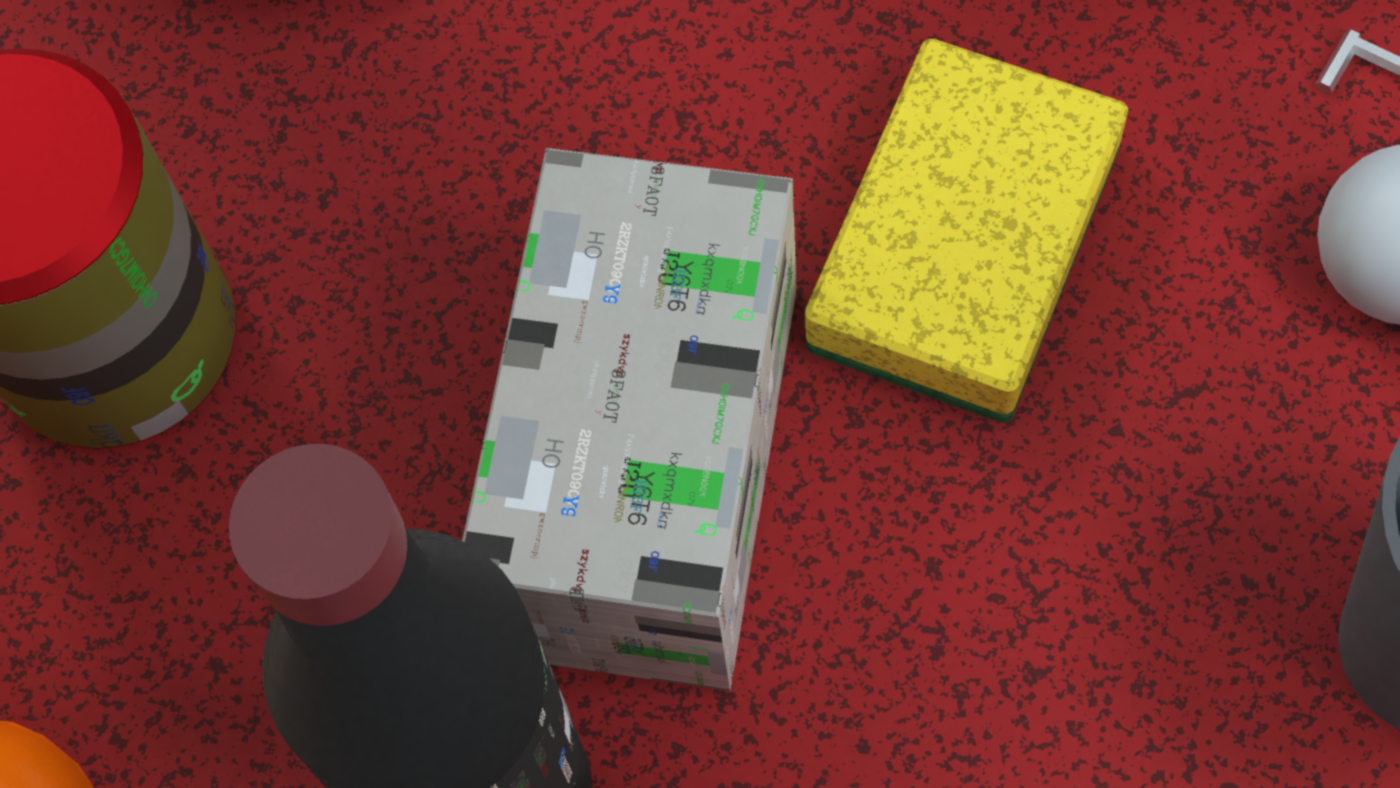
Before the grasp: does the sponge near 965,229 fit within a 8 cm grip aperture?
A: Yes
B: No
A
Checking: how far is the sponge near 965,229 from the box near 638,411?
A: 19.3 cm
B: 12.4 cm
B
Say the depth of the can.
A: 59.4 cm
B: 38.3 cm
A
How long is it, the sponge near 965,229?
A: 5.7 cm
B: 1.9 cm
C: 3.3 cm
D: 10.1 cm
D
